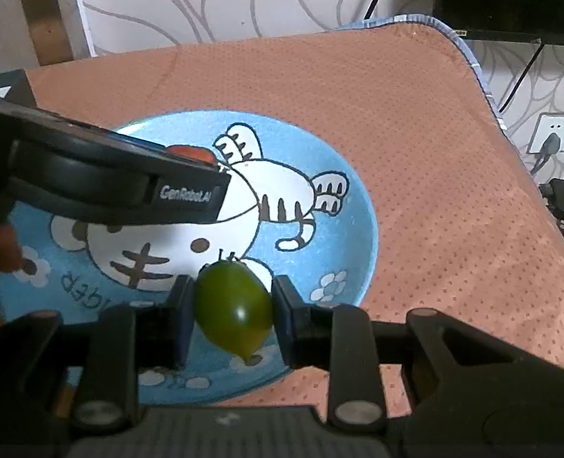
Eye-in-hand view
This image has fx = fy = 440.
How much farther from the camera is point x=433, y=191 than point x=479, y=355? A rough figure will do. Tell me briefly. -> Relative to the camera, point x=433, y=191 is deeper than point x=479, y=355 by 204 mm.
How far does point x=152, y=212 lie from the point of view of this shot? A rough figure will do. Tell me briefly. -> Relative to the camera, point x=152, y=212 sits at a depth of 120 mm.
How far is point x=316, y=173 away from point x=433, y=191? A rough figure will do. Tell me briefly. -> Going straight from point x=316, y=173 to point x=433, y=191 covers 83 mm.
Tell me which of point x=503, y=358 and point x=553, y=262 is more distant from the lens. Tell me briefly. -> Between point x=553, y=262 and point x=503, y=358, the one that lies farther from the camera is point x=553, y=262.
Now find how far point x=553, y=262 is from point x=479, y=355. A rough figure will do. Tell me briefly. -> The vector from point x=479, y=355 to point x=553, y=262 has a length of 203 mm.
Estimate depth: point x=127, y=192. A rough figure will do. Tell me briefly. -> The estimated depth of point x=127, y=192 from the camera is 108 mm.
